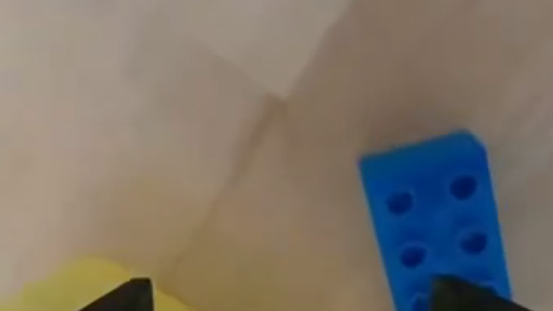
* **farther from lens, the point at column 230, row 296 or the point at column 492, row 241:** The point at column 230, row 296.
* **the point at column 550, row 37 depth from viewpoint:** 15 cm.
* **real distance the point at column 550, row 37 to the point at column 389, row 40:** 4 cm.
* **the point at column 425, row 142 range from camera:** 16 cm.
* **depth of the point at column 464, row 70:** 16 cm.
